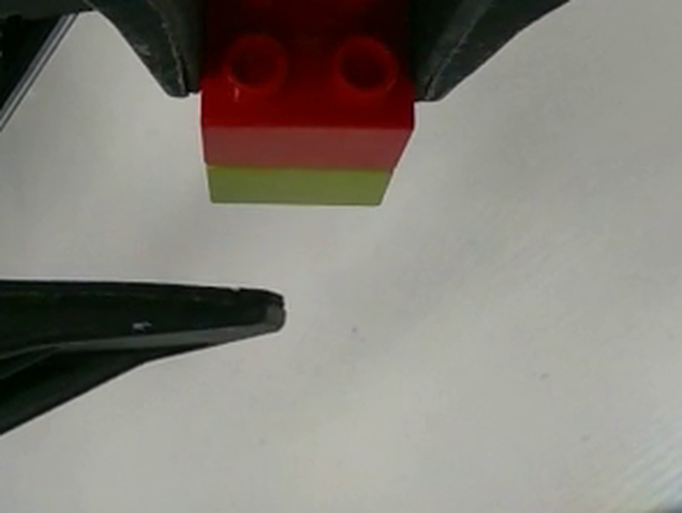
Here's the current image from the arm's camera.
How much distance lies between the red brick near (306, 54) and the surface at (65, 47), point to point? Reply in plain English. Measured point to point, the red brick near (306, 54) and the surface at (65, 47) are 18.6 in apart.
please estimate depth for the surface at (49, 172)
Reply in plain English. The surface at (49, 172) lies at roughly 22.1 in from the camera.
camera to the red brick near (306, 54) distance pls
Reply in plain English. The camera is separated from the red brick near (306, 54) by 5.2 in.
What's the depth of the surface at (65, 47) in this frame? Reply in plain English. The surface at (65, 47) has a depth from the camera of 22.1 in.
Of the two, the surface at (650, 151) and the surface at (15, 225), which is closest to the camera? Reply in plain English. Of the surface at (650, 151) and the surface at (15, 225), the one in front from the camera's view is the surface at (650, 151).
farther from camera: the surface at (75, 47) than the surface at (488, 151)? yes
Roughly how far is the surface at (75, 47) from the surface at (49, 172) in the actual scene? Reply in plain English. The Euclidean distance from the surface at (75, 47) to the surface at (49, 172) measures 3.2 in.
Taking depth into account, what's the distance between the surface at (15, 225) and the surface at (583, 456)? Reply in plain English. The distance of the surface at (15, 225) from the surface at (583, 456) is about 15.8 in.
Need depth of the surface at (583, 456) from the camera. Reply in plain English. The surface at (583, 456) is at a depth of 13.1 in.
